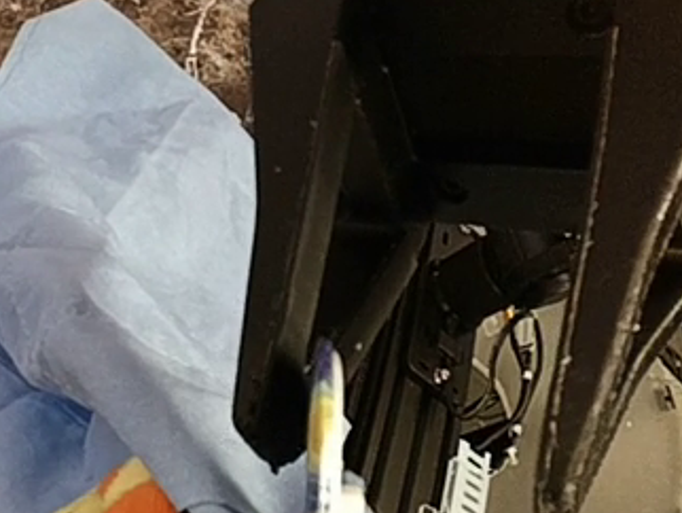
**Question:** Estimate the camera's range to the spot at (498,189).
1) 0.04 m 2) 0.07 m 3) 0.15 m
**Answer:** 3

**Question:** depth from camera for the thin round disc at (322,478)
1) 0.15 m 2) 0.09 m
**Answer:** 2

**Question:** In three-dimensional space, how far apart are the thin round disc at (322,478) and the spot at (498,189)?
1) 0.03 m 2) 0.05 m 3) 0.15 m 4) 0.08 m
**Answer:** 4

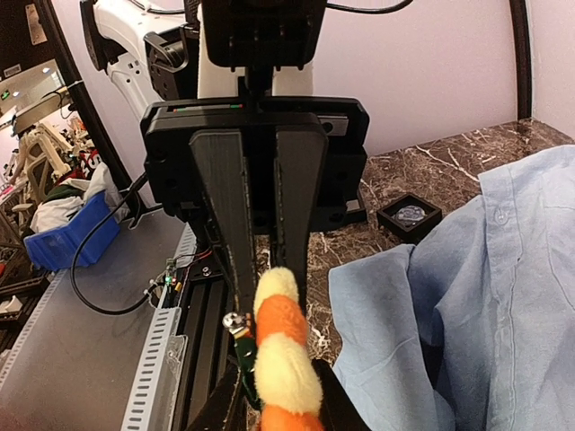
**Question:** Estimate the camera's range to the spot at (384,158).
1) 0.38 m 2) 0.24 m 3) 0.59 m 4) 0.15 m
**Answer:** 3

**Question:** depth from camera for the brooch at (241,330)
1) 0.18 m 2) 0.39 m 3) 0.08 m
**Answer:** 3

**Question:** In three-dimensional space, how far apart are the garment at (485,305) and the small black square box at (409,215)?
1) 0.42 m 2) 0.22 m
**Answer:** 2

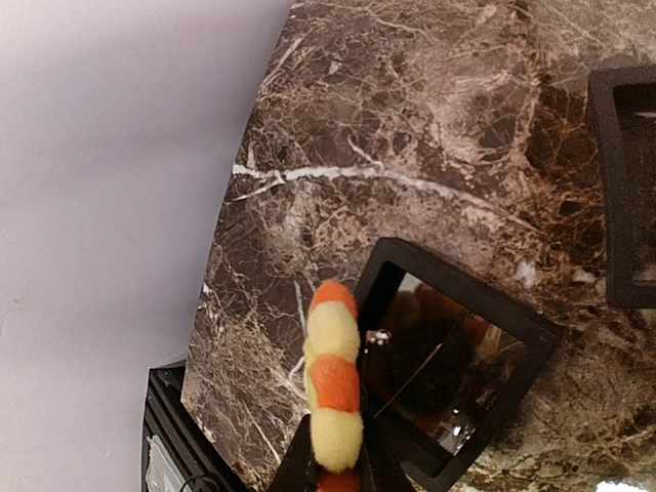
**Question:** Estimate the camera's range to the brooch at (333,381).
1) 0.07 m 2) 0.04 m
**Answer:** 1

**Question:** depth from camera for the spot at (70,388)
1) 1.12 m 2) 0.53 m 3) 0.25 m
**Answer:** 3

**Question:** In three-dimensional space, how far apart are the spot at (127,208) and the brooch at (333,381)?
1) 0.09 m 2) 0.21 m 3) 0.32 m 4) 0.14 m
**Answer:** 2

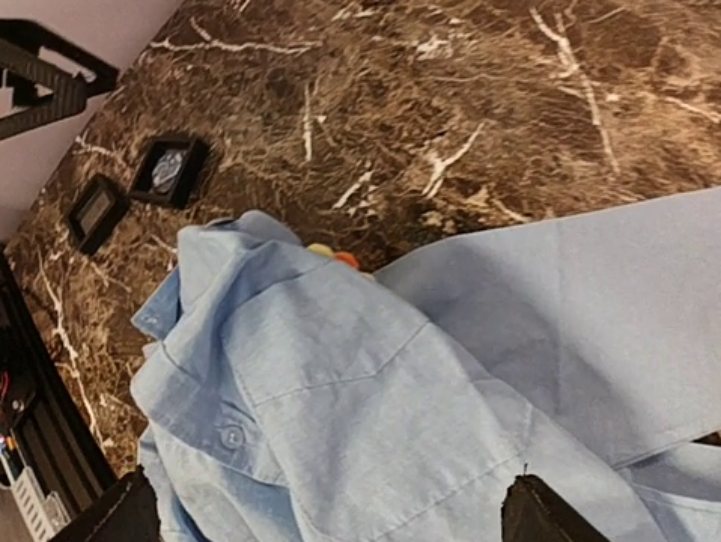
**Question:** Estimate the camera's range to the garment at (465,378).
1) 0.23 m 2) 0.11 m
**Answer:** 1

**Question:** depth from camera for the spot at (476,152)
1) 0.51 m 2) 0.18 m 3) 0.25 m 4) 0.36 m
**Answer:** 4

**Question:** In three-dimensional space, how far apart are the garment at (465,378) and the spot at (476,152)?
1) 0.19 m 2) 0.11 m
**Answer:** 1

